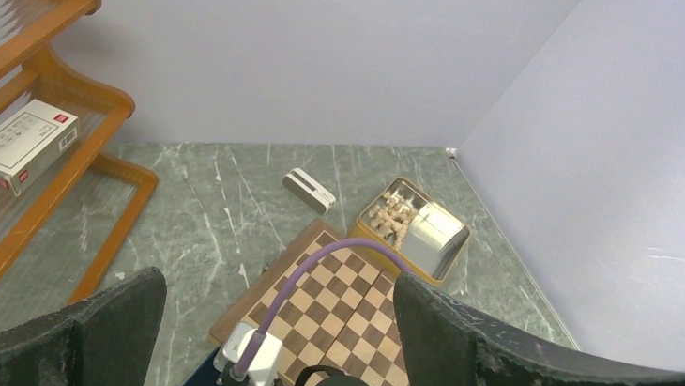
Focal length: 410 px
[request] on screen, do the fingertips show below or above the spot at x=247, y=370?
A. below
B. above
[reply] B.
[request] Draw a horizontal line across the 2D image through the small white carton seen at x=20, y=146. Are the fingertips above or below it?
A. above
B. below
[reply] B.
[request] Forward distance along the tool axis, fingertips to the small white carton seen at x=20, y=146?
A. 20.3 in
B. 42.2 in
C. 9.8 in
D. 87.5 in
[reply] C.
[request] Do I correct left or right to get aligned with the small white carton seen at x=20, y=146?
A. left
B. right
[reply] A.
